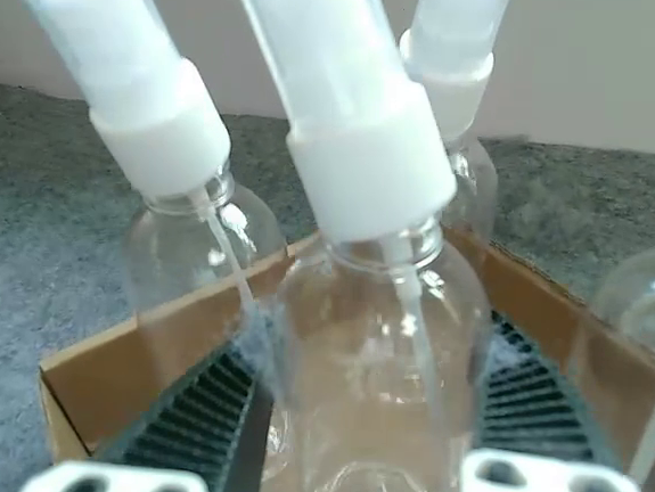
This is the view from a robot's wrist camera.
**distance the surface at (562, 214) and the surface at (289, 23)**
9.5 inches

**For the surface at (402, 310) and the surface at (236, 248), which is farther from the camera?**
the surface at (236, 248)

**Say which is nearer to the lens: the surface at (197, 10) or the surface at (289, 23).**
the surface at (289, 23)

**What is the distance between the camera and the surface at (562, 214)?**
11.1 inches

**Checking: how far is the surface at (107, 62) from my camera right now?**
3.5 inches

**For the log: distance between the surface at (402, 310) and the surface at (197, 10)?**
12.1 inches

